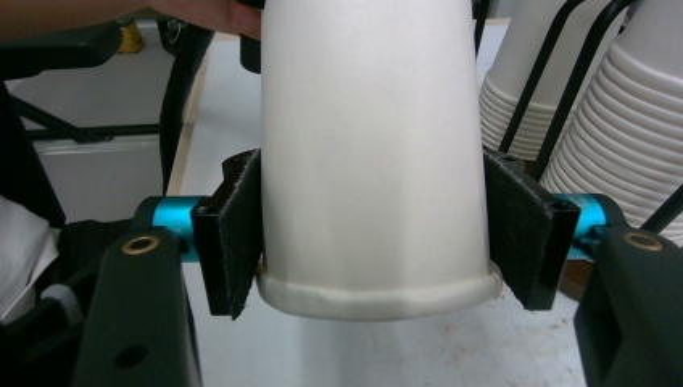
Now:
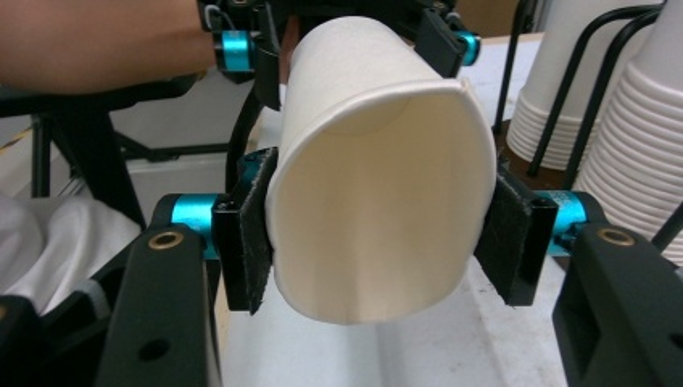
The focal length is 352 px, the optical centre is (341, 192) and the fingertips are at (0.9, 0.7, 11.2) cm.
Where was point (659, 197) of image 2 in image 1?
[639, 194]
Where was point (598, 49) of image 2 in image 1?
[579, 27]
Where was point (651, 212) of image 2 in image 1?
[629, 209]
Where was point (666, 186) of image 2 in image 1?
[648, 182]
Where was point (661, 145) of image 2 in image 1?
[646, 137]
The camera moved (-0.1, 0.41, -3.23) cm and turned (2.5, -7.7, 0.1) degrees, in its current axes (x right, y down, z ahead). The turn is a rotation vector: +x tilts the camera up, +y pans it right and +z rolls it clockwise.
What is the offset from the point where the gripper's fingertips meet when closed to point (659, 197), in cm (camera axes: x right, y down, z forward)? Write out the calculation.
Match in image 1: (639, 194)
Lens distortion: small
Corrected for the turn = (639, 194) rotated by (-2.5, 7.7, -0.1) degrees = (732, 210)
Shift in x = 732 − 659 = 73 px
Pixels from centre = 732 − 341 = 391 px
Depth = (focal length × move right − pixels from centre × move ahead) ÷ shift = (352 × (-0.1) − 391 × (-3.23)) ÷ 73 = (-35.2 − (-1262.93)) ÷ 73 = 1227.73 ÷ 73 = 16.8 cm
Right of the camera ≈ 15.4 cm
Down from the camera ≈ 0.2 cm
Offset = (right, down, depth) − fingertips = (15.4, 0.2, 16.8) − (0.9, 0.7, 11.2) = (14.5, -0.5, 5.6) cm
Between the fingers? no
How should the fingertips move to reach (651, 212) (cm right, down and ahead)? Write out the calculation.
Match in image 1: (629, 209)
Lens distortion: small
Corrected for the turn = (629, 209) rotated by (-2.5, 7.7, -0.1) degrees = (720, 227)
Shift in x = 720 − 651 = 69 px
Pixels from centre = 720 − 341 = 379 px
Depth = (focal length × move right − pixels from centre × move ahead) ÷ shift = (352 × (-0.1) − 379 × (-3.23)) ÷ 69 = (-35.2 − (-1224.17)) ÷ 69 = 1188.97 ÷ 69 = 17.2 cm
Right of the camera ≈ 15.4 cm
Down from the camera ≈ 0.9 cm
Offset = (right, down, depth) − fingertips = (15.4, 0.9, 17.2) − (0.9, 0.7, 11.2) = (14.5, 0.2, 6.0) cm
Between the fingers? no
